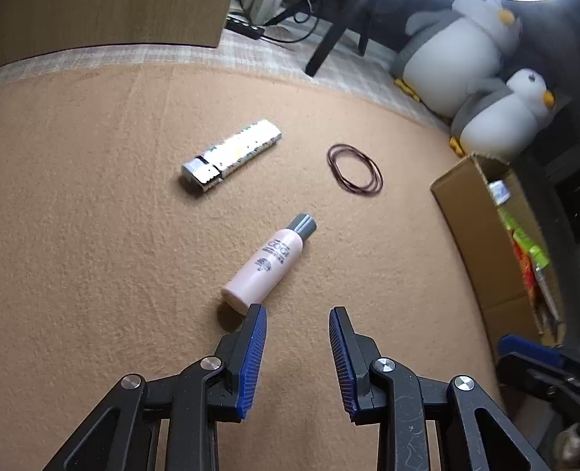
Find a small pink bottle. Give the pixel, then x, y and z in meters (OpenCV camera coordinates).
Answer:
(268, 263), at (-0.011, 0.015, 0.142)

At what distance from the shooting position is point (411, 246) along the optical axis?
0.220m

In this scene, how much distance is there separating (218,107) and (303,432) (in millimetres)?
242

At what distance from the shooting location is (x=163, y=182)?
0.514 ft

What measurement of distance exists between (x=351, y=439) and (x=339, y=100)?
316 millimetres

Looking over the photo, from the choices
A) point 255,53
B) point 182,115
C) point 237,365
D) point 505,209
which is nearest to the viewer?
point 237,365

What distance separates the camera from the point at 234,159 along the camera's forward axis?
0.173 meters

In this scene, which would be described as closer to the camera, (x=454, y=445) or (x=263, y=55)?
(x=454, y=445)

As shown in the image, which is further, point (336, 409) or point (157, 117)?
point (157, 117)

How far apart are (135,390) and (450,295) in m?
0.251

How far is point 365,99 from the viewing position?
0.992ft

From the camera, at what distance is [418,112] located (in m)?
0.367

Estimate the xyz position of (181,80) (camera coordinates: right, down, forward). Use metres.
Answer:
(-0.098, -0.139, 0.199)

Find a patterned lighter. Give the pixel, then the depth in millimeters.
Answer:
(231, 157), 172 millimeters

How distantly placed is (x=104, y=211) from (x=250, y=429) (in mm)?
149

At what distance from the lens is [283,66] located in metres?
0.270

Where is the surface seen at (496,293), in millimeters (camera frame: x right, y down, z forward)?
(206, 57, 207)

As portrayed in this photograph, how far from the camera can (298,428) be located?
0.126 m

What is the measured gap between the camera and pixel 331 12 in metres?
0.337
